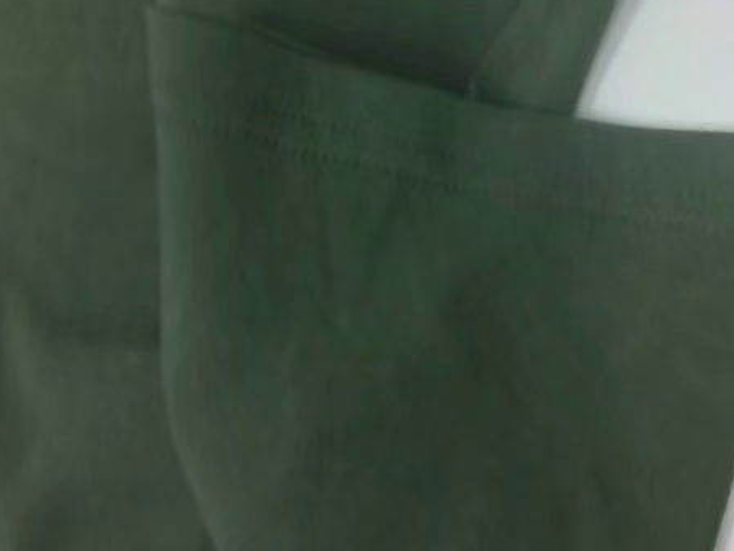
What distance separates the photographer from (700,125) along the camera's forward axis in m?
0.207

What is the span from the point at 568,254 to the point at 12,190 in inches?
5.98

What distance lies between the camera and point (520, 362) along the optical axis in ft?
0.680

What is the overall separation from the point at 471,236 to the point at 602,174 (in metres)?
0.030

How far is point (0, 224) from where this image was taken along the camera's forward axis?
268 millimetres

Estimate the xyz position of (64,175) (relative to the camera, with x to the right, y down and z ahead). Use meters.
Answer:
(-0.080, -0.026, 0.264)

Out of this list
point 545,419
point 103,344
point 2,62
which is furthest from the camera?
point 2,62

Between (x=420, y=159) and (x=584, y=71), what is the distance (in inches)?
1.58

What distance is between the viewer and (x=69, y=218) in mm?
260

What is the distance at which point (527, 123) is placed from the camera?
0.712ft

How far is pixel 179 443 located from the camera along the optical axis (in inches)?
8.67

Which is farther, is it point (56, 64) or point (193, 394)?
point (56, 64)

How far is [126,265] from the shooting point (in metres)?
0.249

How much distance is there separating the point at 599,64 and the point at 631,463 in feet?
0.282

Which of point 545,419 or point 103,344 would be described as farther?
point 103,344

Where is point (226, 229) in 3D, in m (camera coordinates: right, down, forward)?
(-0.032, -0.010, 0.222)

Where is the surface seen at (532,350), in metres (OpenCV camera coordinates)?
(0.035, 0.016, 0.207)

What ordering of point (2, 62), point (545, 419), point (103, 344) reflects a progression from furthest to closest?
point (2, 62), point (103, 344), point (545, 419)

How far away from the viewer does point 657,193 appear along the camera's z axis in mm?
205

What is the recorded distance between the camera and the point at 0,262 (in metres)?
0.265

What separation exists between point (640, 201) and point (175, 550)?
5.12 inches

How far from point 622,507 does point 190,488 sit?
0.098 m

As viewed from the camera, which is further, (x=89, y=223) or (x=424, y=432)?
(x=89, y=223)
